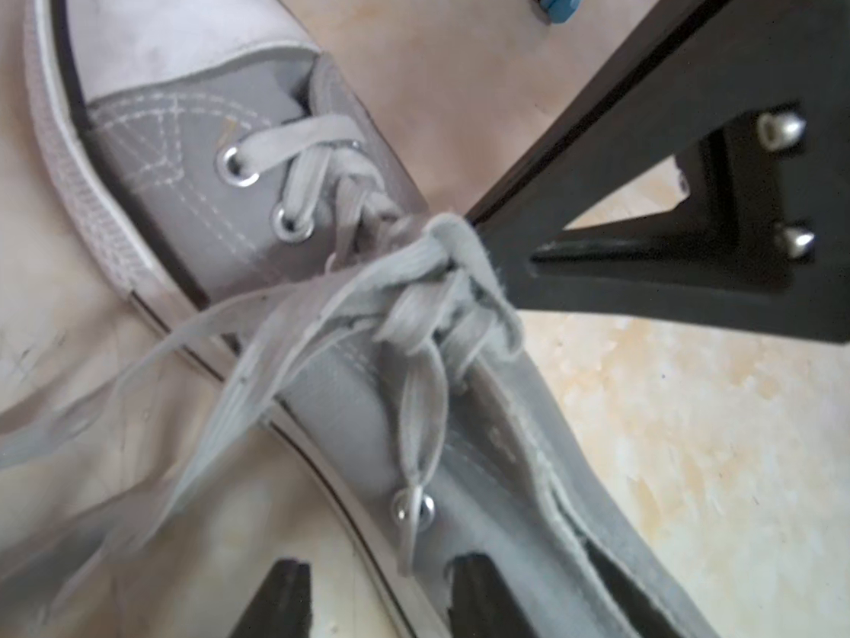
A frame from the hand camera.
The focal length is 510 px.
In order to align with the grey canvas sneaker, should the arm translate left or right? left
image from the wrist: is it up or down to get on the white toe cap up
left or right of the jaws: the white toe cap left
